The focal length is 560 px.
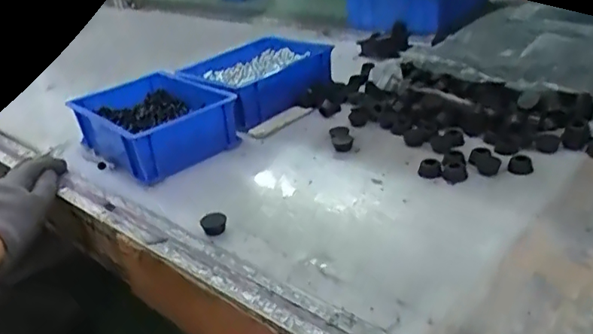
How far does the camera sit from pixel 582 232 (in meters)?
0.47

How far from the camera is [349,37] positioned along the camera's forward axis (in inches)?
36.78

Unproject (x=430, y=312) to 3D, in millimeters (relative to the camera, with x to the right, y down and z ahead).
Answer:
(98, 106, 408)

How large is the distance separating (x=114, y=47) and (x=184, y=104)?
748 mm

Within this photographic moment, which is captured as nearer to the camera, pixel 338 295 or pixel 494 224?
pixel 338 295

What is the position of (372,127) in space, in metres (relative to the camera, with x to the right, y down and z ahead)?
(0.093, -0.049, 0.689)

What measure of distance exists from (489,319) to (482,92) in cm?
31.1

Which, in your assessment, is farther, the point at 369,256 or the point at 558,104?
the point at 558,104

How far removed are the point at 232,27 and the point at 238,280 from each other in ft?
3.07

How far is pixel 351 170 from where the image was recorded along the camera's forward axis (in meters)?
0.61

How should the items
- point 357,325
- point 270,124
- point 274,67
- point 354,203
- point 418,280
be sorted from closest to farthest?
point 357,325 < point 418,280 < point 354,203 < point 270,124 < point 274,67

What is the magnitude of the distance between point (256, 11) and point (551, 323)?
1.08 m

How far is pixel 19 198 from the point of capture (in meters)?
0.59

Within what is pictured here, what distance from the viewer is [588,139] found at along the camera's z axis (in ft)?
1.88

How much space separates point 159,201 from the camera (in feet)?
1.95

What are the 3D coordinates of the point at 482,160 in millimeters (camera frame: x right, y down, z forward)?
(192, -7, 575)

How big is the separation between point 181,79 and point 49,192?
0.24 meters

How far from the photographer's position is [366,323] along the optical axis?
0.40m

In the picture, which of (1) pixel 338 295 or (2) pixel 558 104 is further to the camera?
(2) pixel 558 104

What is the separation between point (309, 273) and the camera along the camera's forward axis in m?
0.46

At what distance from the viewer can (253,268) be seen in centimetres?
47.4

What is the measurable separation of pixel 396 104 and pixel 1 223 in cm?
47.0

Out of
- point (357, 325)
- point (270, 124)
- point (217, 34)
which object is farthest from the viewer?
point (217, 34)
